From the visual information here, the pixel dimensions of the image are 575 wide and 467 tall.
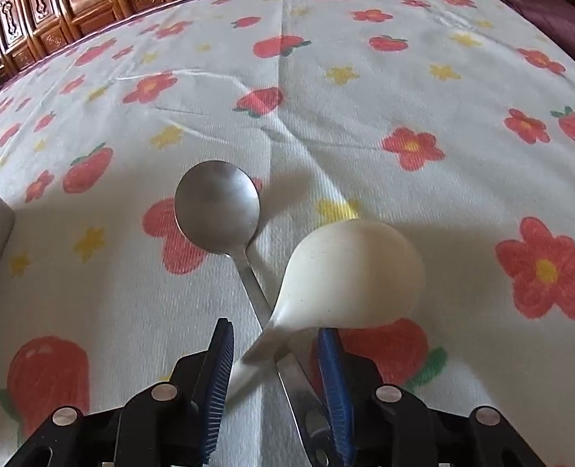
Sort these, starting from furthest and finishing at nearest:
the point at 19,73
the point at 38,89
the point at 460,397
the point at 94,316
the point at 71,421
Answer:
the point at 19,73, the point at 38,89, the point at 94,316, the point at 460,397, the point at 71,421

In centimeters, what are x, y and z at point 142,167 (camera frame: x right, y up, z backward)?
(-9.7, 4.5, -20.8)

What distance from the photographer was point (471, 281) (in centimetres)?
12.9

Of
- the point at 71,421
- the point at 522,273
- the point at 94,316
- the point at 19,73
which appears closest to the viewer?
the point at 71,421

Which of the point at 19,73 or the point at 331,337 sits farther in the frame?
the point at 19,73

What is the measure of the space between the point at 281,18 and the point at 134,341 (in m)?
0.353

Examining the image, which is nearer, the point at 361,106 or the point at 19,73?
the point at 361,106

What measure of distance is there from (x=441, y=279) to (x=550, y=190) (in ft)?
0.317

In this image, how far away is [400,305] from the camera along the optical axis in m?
0.116

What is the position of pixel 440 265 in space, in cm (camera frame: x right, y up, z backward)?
(6.8, -1.3, -13.6)

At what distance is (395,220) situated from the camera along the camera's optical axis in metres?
0.153

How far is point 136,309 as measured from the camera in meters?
0.149

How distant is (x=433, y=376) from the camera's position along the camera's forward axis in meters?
0.111

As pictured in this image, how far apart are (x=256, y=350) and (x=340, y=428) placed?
0.061m

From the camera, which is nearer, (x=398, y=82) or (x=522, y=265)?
(x=522, y=265)

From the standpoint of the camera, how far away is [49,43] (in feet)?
3.246

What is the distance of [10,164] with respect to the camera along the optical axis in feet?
0.895

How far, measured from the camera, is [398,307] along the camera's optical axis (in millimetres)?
115

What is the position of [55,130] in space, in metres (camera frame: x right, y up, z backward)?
(-0.248, 0.115, -0.283)

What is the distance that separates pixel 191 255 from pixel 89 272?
6.7cm

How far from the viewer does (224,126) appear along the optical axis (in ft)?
0.706

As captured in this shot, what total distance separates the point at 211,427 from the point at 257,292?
0.243ft

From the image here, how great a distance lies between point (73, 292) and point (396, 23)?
36.3cm
